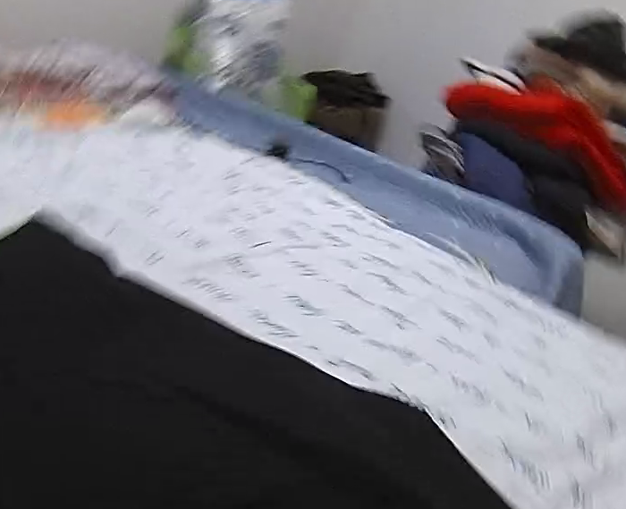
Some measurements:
As seen in the photo, which lies farther from the camera: the spot at pixel x=196, y=204 or the spot at pixel x=149, y=161?
Answer: spot at pixel x=149, y=161
The spot at pixel x=93, y=502 — depth (centimetres)?
Answer: 23.9
What depth would a depth sensor at the camera report for the spot at pixel x=592, y=205 (centimetres)?
Answer: 200.4
the spot at pixel x=11, y=76 further from lens than the spot at pixel x=597, y=201
(Y/N)
Answer: N
